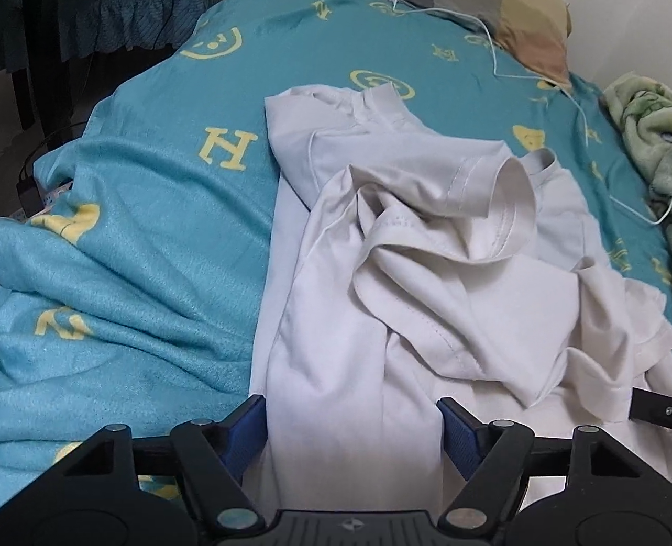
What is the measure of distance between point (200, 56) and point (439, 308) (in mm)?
378

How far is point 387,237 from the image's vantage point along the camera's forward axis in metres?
0.16

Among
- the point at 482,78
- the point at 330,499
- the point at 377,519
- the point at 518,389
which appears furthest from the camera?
the point at 482,78

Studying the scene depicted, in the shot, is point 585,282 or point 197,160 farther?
point 197,160

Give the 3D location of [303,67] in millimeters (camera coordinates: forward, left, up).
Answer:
(380, 37, 222)

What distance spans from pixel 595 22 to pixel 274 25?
118.5 cm

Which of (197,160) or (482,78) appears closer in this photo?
(197,160)

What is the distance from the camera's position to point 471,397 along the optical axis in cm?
16.7

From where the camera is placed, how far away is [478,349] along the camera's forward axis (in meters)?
0.16

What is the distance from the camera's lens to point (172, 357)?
0.16 meters

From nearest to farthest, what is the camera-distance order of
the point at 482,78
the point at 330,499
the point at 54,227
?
the point at 330,499, the point at 54,227, the point at 482,78

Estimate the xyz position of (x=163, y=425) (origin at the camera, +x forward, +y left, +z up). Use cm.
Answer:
(13.8, 7.0, -5.9)

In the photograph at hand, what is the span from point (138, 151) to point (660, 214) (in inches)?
28.21

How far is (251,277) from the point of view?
211 mm

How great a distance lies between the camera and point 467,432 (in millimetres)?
109

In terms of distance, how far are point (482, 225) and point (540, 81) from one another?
2.339 ft

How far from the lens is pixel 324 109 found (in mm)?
278

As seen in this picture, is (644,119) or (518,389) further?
(644,119)

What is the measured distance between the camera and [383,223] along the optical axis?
0.17 m

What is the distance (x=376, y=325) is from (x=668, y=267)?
53.3 cm

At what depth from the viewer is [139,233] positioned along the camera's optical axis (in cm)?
19.1

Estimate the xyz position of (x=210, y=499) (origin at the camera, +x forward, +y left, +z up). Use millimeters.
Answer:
(63, 25, -42)

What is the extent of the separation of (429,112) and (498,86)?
0.775ft
